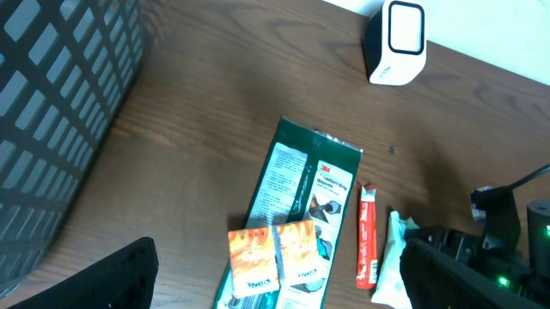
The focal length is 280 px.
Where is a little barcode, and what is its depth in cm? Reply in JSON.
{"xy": [373, 277], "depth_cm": 39.7}
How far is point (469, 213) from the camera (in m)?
0.481
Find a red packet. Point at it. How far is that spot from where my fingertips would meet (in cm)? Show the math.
Where the fingertips would meet: pixel (274, 254), depth ≈ 9.5 cm
Red packet: pixel (367, 262), depth ≈ 39.8 cm
Ahead = object depth − fingertip depth = 39.8 − 9.5 = 30.3 cm
Right of the fingertips ≈ 12.9 cm
Down from the fingertips ≈ 12.0 cm
Distance = √(ahead² + right² + down²) = √(30.3² + 12.9² + 12.0²) = 35.0 cm
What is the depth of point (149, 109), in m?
0.390
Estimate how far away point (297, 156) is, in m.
0.419
